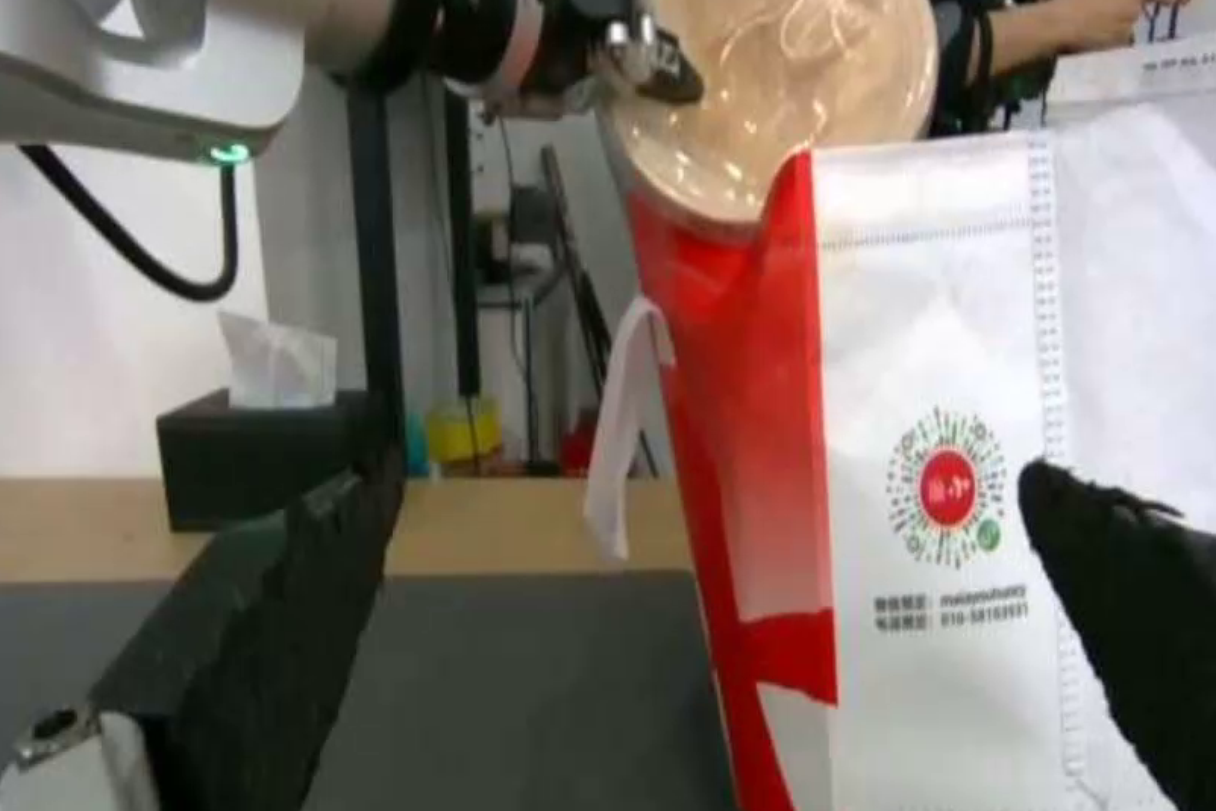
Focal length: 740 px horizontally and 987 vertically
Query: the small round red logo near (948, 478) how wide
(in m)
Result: 0.022 metres
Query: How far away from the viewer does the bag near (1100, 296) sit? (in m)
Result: 0.277 metres
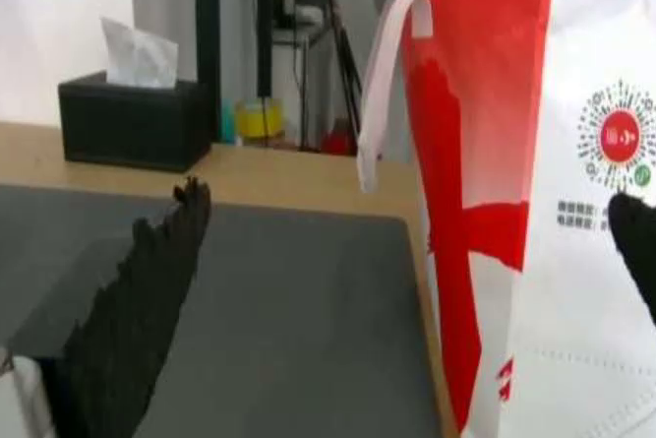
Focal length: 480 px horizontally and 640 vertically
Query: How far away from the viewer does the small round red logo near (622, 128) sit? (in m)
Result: 0.259 metres
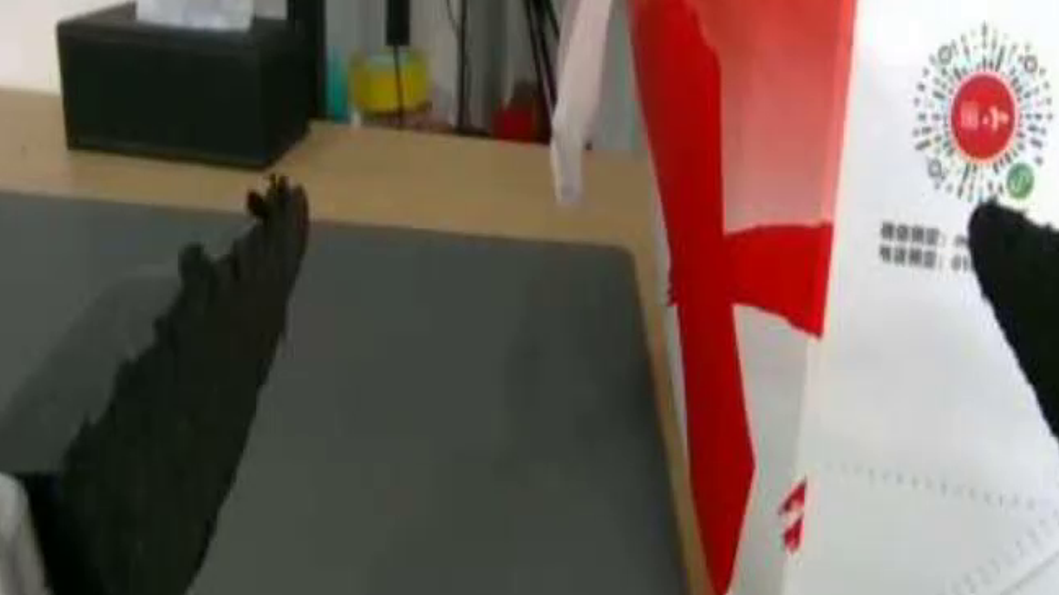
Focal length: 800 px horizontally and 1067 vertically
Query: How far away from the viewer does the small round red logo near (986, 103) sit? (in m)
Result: 0.261 metres
